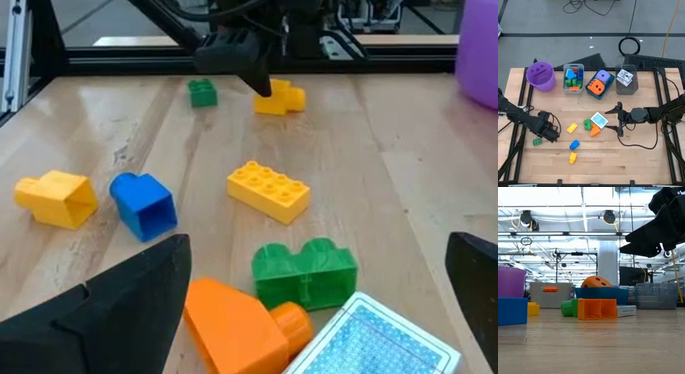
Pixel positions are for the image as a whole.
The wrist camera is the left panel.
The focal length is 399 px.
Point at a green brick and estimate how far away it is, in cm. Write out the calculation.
Location: (303, 272)
Edges: (254, 281), (358, 269)
Size in pixels = √((358 − 254)² + (281 − 269)²) = 105 px
True size ≈ 6.3 cm
Distance from the camera = focal length × true size ÷ size in pixels = 399 × 6.3 ÷ 105 = 23.9 cm
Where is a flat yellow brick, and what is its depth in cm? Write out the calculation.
Location: (268, 188)
Edges: (232, 172), (305, 209)
Size in pixels = √((305 − 232)² + (209 − 172)²) = 82 px
True size ≈ 6.8 cm
Distance from the camera = focal length × true size ÷ size in pixels = 399 × 6.8 ÷ 82 = 33.1 cm
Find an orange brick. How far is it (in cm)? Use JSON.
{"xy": [234, 325], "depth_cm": 20.9}
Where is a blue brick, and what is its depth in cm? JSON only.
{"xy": [143, 203], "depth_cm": 28.9}
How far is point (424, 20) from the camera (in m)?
3.245
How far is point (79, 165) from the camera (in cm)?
38.4
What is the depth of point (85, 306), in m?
0.065
